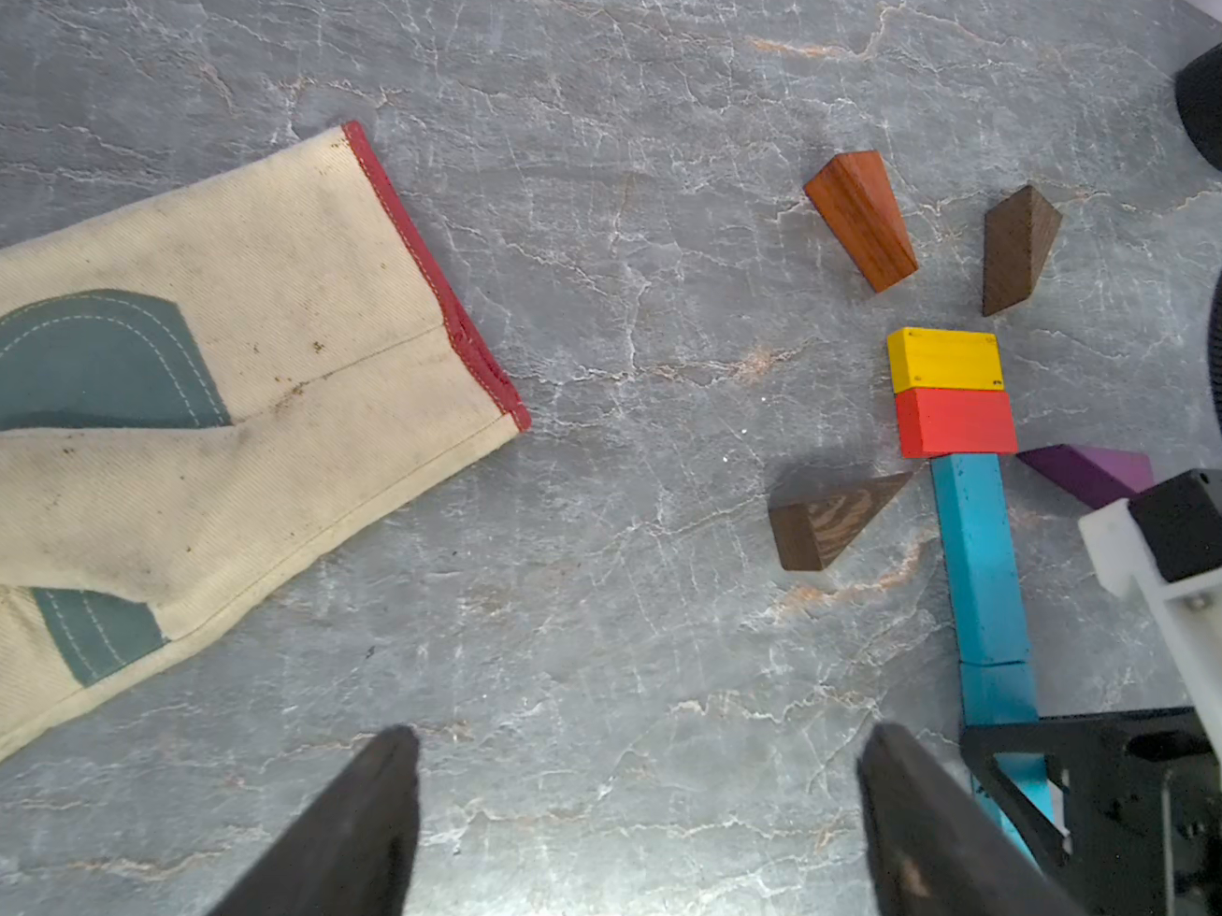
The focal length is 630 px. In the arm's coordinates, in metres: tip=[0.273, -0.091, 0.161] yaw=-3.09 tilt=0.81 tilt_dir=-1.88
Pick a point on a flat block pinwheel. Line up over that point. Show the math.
Flat block pinwheel: pixel (955, 420)
Going straight down, the gripper lands at: (488, 663)
Error right in the image ≈ 0.214 m
Error up in the image ≈ 0.097 m
Image right, in the arm's axes = (cos(yaw), sin(yaw)) = (cos(-3.09), sin(-3.09)) = (-0.999, -0.052)
Image up, in the arm's axes = (-sin(yaw), cos(yaw)) = (0.052, -0.999)
Move = error right × image right + error up × image up = 0.214 × (-0.999, -0.052) + 0.097 × (0.052, -0.999) = (-0.209, -0.108) m
Target = tip + move = (0.273, -0.091) + (-0.209, -0.108) = (0.064, -0.199) m
Length of the move = √((-0.209)² + (-0.108)²) = 0.235 m
Lined up already (within 0.02 m)? 0.235 ≥ 0.02, so no
